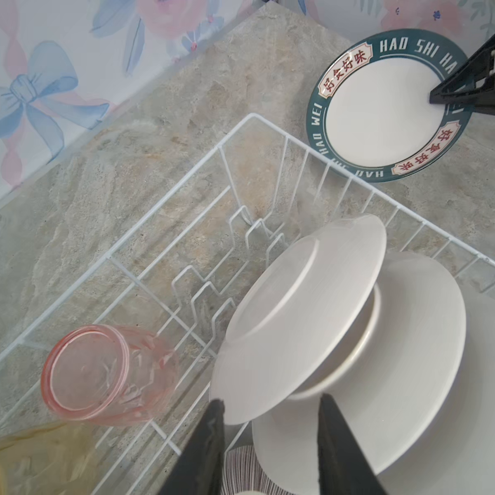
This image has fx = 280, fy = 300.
The location of the plate at column 377, row 128: how do I move the pink tumbler at column 110, row 368 there, using the camera's left/right, up/down and forward/back? [centimetres]
=> right: 27, up: 24, forward: 18
If the gripper fingers can only open to 40cm, is the plate at column 377, row 128 narrow enough to fit between them? Answer yes or no.
=> yes
